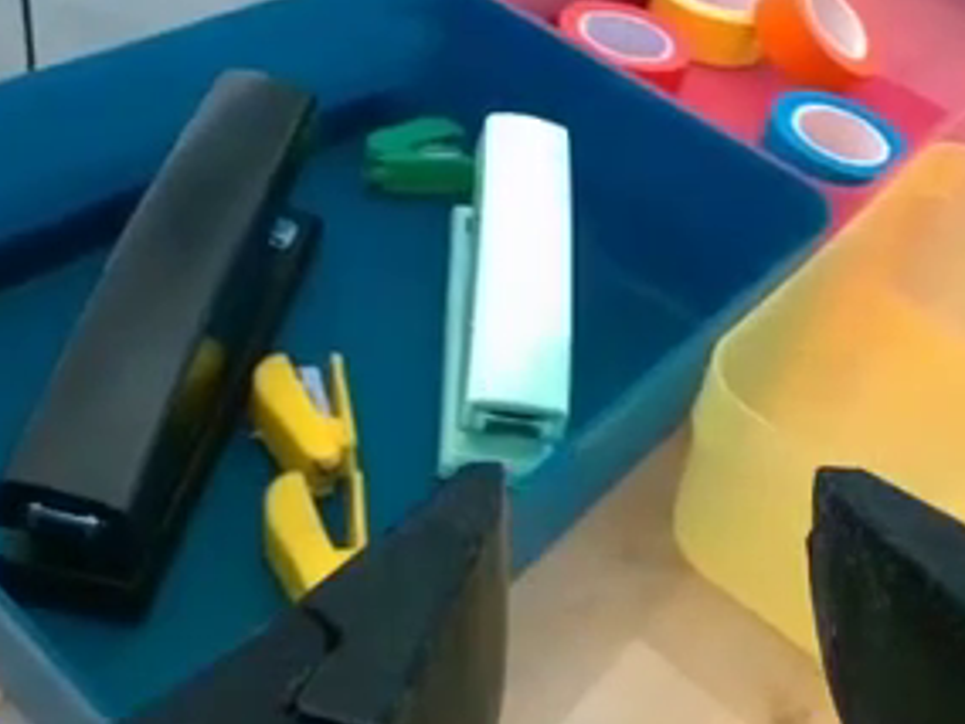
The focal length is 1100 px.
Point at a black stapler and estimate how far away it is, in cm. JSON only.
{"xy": [174, 334], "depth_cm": 26.2}
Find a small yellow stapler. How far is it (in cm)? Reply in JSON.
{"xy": [304, 416], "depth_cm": 29.2}
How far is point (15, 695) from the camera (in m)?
0.228
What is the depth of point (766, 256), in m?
0.361
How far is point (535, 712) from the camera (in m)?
0.265
